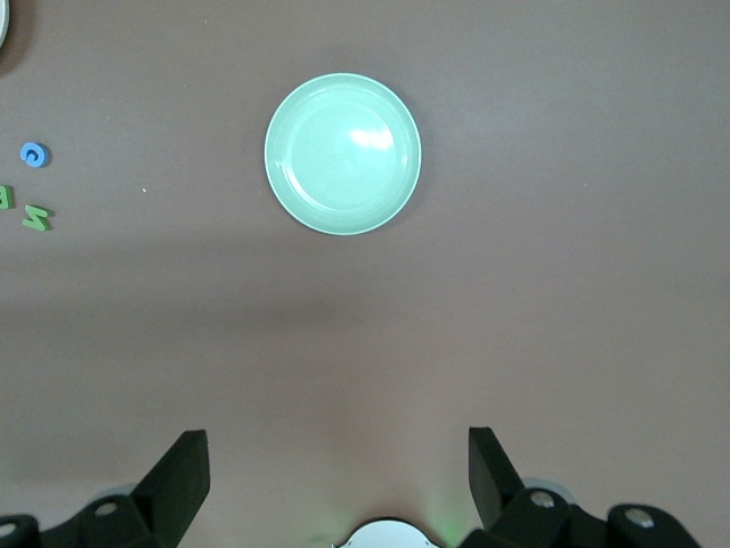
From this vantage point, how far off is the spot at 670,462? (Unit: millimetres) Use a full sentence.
The estimated depth of the spot at 670,462 from the camera is 668 mm.
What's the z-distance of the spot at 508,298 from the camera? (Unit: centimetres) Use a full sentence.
From the lens, the spot at 508,298 is about 61.6 cm away.
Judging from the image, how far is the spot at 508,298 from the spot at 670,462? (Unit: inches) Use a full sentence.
The straight-line distance between the spot at 508,298 and the spot at 670,462 is 14.6 in.
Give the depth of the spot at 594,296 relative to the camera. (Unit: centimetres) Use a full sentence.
The spot at 594,296 lies at roughly 61.1 cm from the camera.
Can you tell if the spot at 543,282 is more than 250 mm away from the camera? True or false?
true
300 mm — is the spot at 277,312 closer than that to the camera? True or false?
false
